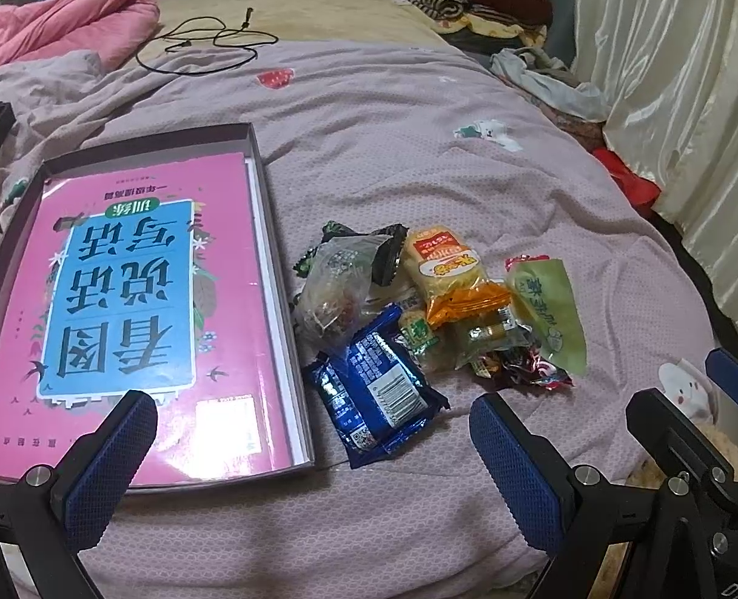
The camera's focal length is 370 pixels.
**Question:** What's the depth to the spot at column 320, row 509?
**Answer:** Maybe 0.174 m.

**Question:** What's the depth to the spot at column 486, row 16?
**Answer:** Maybe 1.272 m.

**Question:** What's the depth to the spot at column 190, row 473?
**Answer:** Maybe 0.167 m.

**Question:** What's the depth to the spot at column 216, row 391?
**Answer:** Maybe 0.197 m.

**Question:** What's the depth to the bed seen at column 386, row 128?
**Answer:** Maybe 0.390 m.

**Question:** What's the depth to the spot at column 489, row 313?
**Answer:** Maybe 0.212 m.

